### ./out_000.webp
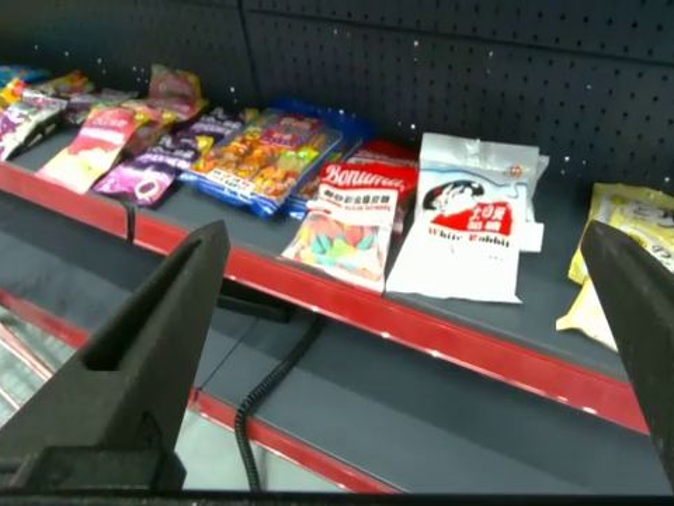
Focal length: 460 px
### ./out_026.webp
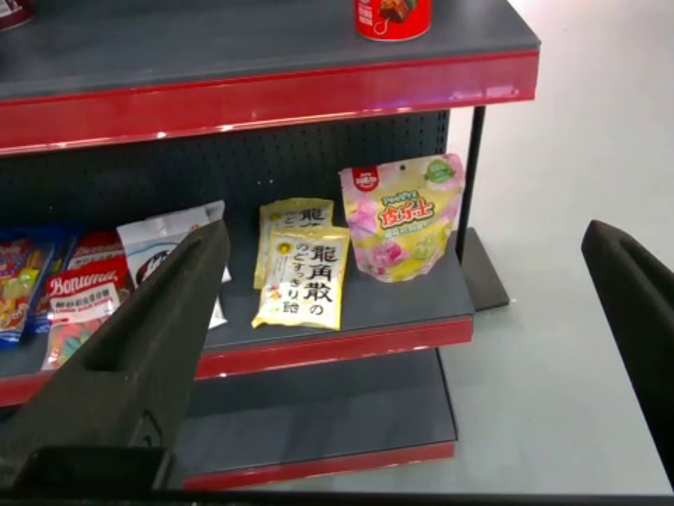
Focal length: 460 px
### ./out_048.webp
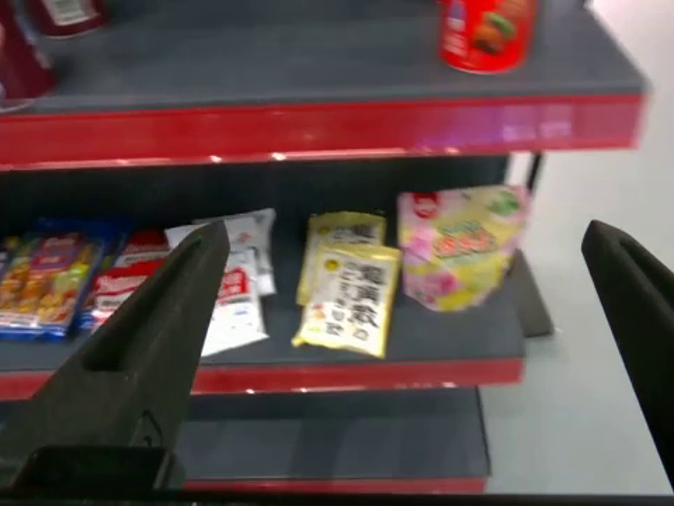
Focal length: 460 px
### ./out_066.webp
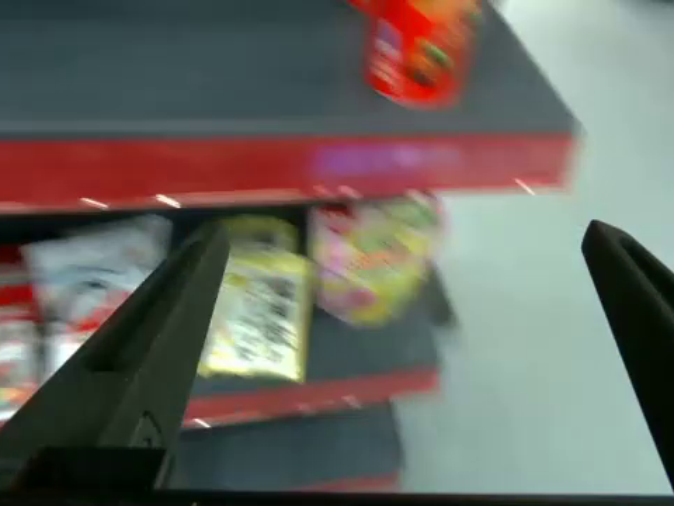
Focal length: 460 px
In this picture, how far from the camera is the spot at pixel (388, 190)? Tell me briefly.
About 32.1 centimeters.

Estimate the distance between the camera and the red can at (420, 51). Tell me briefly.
Roughly 29.2 centimeters from the viewpoint.

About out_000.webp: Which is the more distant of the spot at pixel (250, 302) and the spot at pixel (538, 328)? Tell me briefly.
The spot at pixel (250, 302), it's more distant.

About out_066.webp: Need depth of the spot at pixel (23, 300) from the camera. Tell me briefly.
I'd estimate 63.5 centimeters.

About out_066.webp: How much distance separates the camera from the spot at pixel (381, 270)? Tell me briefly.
61.1 centimeters or so.

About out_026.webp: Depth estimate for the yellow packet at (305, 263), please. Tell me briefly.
Looks like 75.4 centimeters.

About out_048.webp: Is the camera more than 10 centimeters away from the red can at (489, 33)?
yep

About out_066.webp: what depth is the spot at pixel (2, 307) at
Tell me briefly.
The camera is 62.7 centimeters from the spot at pixel (2, 307).

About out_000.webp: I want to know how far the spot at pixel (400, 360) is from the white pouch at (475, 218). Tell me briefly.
My estimate is 46.3 centimeters.

